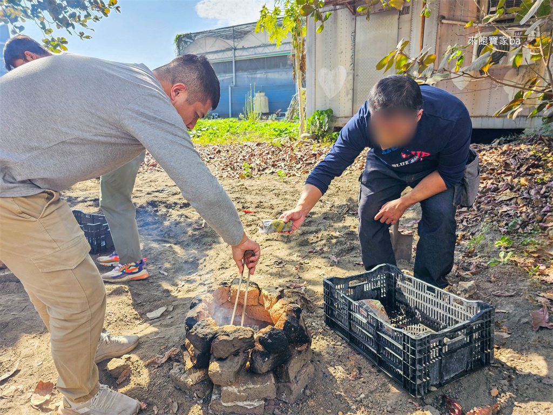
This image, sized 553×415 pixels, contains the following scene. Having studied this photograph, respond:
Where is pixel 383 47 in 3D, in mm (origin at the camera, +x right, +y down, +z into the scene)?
(2453, -3683, 8398)

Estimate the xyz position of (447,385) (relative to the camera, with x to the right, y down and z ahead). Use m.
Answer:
(1.05, 1.09, 2.23)

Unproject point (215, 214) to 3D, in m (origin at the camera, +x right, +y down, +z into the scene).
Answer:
(-0.31, 0.03, 1.83)

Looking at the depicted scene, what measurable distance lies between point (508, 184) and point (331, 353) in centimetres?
397

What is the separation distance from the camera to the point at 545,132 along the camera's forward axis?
6.38m

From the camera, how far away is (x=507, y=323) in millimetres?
2758

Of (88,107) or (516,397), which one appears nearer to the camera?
(88,107)

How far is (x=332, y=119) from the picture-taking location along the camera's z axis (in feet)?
31.4

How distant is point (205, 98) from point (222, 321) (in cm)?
160

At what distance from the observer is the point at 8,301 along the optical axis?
3.44 meters

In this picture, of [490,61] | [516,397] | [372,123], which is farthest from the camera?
[490,61]

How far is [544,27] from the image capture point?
5.65 meters

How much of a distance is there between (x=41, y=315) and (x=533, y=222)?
4736 millimetres

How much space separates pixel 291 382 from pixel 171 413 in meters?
0.75

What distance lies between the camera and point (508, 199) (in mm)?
4715

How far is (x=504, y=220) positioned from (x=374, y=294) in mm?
2354

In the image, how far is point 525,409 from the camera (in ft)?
6.77

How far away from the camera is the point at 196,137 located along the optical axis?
14.3 metres

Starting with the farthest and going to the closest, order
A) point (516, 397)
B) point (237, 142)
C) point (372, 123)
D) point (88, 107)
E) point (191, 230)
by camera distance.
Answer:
point (237, 142), point (191, 230), point (372, 123), point (516, 397), point (88, 107)

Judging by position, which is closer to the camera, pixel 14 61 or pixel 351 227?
pixel 14 61

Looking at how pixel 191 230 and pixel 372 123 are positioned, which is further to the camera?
pixel 191 230

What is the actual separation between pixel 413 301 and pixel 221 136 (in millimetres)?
11817

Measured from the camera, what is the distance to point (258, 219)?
5262 millimetres
